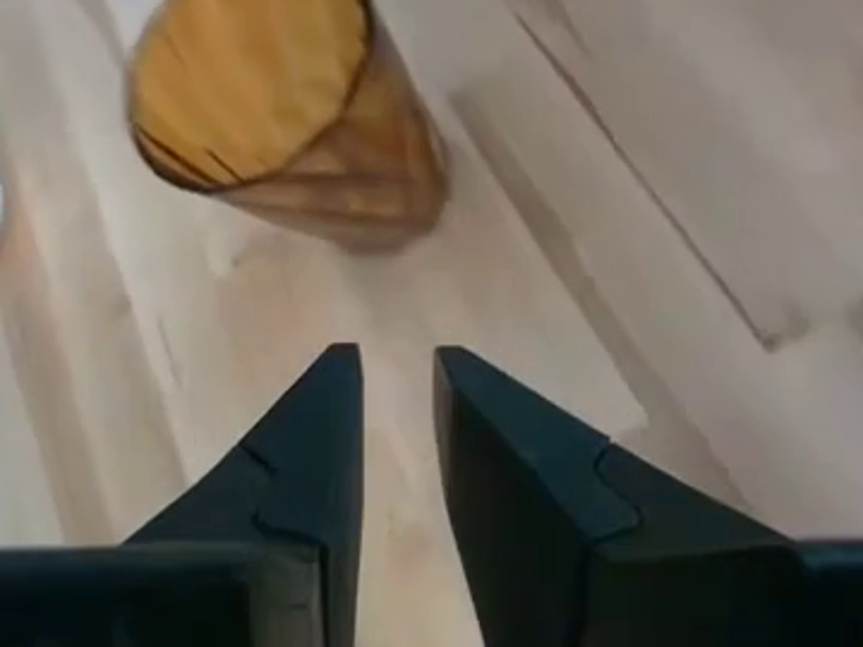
Question: Relative to my gripper, is the amber cup on the left or the right?
Answer: left

